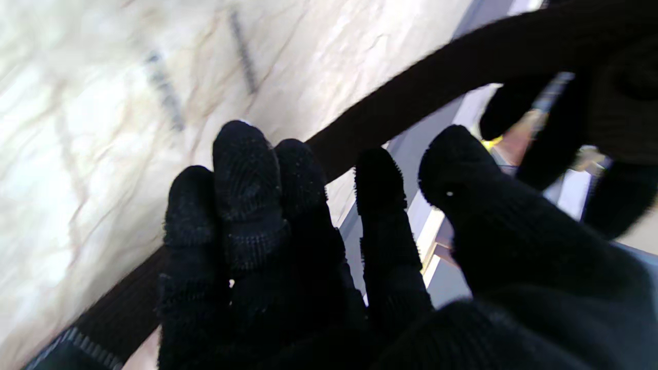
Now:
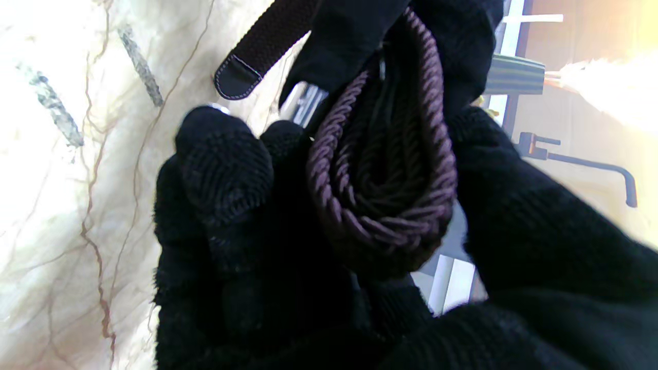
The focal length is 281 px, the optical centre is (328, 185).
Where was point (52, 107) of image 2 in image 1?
[161, 88]
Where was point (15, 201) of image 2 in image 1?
[120, 183]
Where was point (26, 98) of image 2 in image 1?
[138, 79]
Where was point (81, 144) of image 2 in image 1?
[183, 128]
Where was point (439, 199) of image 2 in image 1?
moved
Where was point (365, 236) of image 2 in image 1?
moved
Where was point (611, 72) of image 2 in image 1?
out of view
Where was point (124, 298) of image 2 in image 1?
hidden
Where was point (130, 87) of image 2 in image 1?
[230, 72]
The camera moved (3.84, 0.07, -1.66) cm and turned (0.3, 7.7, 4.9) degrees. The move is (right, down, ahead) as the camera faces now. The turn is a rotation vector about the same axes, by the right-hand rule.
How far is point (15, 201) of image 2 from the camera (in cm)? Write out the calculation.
Match in image 1: (120, 183)
Lens distortion: too large to triangulate
Depth ≈ 13.7 cm
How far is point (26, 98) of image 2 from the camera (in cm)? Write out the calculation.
Match in image 1: (138, 79)
Lens distortion: too large to triangulate
Depth ≈ 13.1 cm
